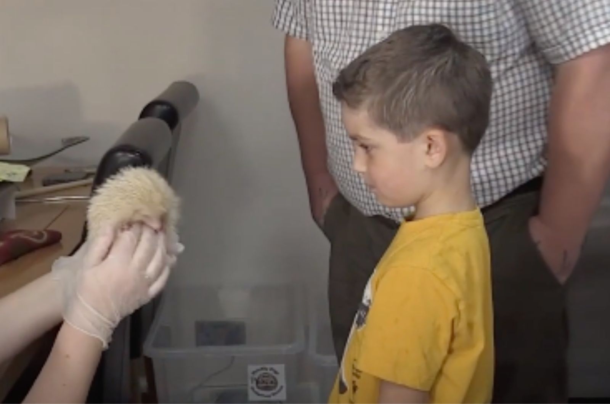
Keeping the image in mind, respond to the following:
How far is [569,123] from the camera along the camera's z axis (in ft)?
3.46

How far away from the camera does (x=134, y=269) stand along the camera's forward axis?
834mm

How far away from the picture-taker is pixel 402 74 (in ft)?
2.74

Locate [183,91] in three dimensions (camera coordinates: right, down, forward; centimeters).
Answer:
(-26, -24, 158)

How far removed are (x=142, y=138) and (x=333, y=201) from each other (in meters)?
0.54

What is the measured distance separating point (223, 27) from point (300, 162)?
0.40 metres

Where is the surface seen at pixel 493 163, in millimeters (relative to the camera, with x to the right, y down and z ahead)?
(280, -57, 1091)

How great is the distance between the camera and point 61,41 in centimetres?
187

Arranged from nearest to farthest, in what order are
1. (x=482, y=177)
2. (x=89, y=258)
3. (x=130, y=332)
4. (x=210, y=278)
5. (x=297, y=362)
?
(x=89, y=258) < (x=482, y=177) < (x=130, y=332) < (x=297, y=362) < (x=210, y=278)

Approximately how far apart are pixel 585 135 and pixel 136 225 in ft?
2.15

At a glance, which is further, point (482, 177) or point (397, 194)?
point (482, 177)

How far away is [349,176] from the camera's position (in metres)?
1.23

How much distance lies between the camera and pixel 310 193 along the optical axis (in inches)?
58.9

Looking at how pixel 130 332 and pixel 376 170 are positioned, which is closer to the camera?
pixel 376 170

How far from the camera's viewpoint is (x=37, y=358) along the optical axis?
116 centimetres

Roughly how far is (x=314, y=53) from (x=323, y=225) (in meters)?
0.35

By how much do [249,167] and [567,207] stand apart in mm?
1008

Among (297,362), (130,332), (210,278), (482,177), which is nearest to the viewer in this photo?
(482,177)

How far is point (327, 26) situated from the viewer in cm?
121

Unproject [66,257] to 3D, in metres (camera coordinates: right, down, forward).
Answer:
(-0.33, 0.08, 1.02)

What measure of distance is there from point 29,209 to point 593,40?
1094 mm

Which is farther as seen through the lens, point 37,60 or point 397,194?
point 37,60

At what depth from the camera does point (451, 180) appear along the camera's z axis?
87 centimetres
